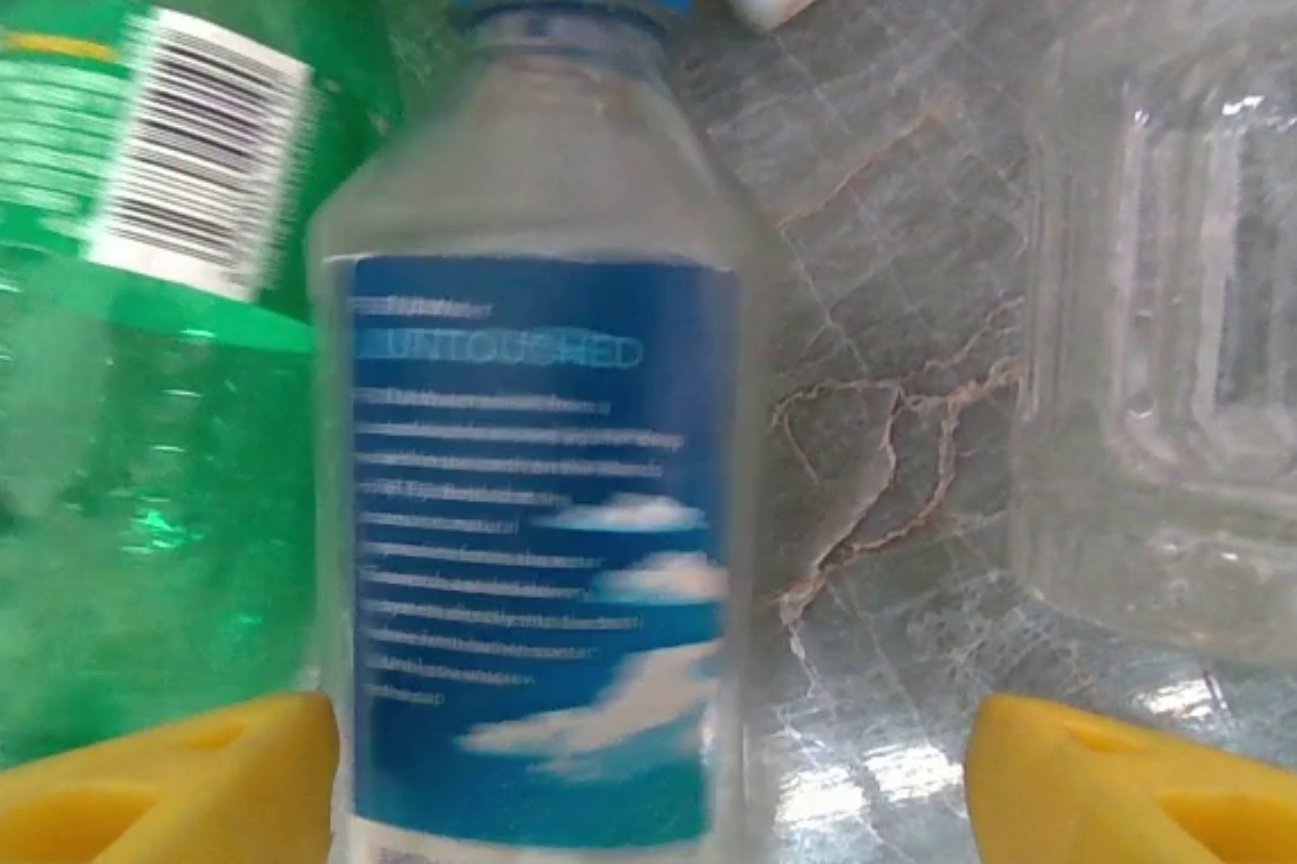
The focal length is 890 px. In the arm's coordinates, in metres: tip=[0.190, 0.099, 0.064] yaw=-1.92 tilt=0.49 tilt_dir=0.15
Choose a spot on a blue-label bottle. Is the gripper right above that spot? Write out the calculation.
Blue-label bottle: pixel (541, 548)
Where the gripper would land: (655, 738)
Error right in the image ≈ -0.009 m
Error up in the image ≈ 0.022 m
Image right, in the arm's axes = (cos(yaw), sin(yaw)) = (cos(-1.92), sin(-1.92)) = (-0.342, -0.940)
Image up, in the arm's axes = (-sin(yaw), cos(yaw)) = (0.940, -0.342)
Move = error right × image right + error up × image up = -0.009 × (-0.342, -0.940) + 0.022 × (0.940, -0.342) = (0.024, 0.001) m
New position = tip + move = (0.190, 0.099) + (0.024, 0.001) = (0.214, 0.100) m
Distance to move = √(0.024² + 0.001²) = 0.024 m
Lined up (within 0.02 m)? 0.024 ≥ 0.02, so no
